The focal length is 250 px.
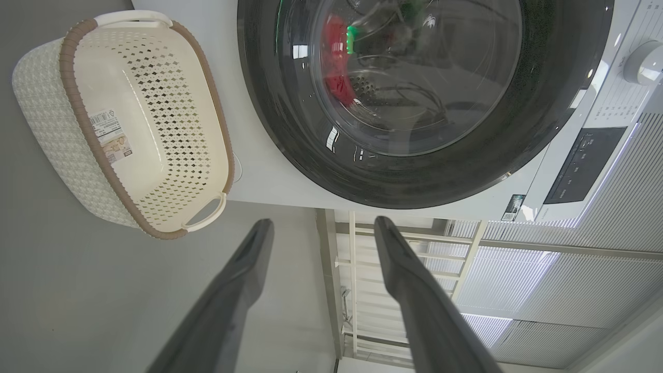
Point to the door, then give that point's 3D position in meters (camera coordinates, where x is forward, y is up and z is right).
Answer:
(549, 104), at (0.321, 0.099, 0.288)

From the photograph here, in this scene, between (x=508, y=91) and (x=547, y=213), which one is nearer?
(x=508, y=91)

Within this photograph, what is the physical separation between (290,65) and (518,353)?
2.82 m

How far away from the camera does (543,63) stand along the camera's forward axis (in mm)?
307

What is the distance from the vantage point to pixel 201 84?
16.54 inches

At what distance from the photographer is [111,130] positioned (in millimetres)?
385

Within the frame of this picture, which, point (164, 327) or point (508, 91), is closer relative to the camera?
point (508, 91)

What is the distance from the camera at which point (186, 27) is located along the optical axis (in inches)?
15.33

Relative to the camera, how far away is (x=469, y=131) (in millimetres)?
382

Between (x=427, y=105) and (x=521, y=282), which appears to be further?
(x=521, y=282)

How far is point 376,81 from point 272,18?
0.660 ft

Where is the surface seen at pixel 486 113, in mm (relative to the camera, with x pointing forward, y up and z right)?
(368, 98, 229)

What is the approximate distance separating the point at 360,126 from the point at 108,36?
1.268ft

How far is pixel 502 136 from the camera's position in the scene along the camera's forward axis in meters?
0.36

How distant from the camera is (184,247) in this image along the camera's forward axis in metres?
0.55

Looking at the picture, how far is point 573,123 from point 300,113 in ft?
1.36

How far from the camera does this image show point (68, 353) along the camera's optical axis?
0.33 m

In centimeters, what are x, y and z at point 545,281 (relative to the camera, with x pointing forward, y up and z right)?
(156.5, -66.0, 137.7)
